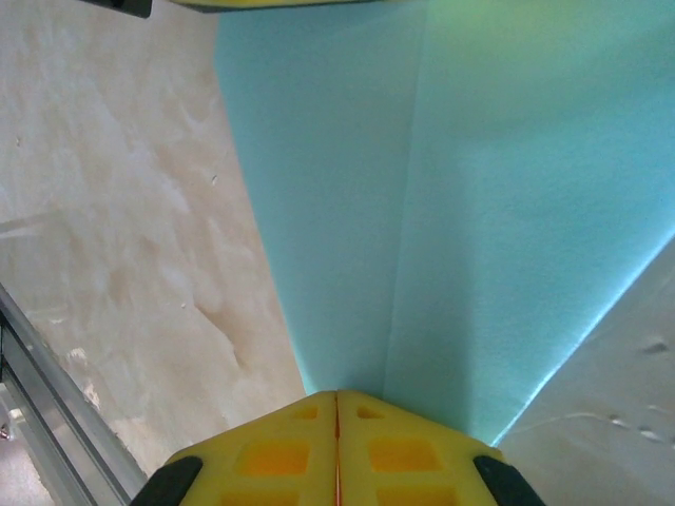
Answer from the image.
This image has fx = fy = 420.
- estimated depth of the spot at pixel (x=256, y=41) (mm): 97
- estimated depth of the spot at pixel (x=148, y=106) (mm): 126
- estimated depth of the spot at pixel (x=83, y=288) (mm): 171
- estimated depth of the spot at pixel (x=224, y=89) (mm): 105
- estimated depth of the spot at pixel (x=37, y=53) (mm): 169
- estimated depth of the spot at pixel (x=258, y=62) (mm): 97
